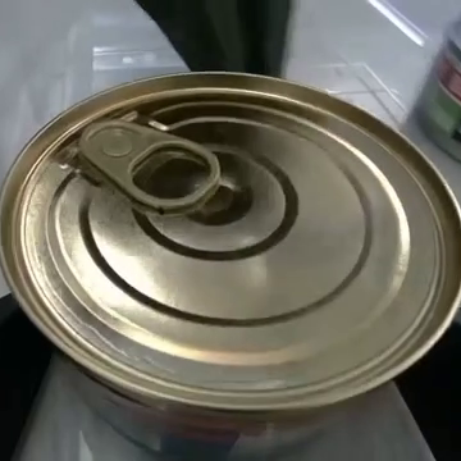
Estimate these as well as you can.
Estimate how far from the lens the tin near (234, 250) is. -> approximately 7.9 cm
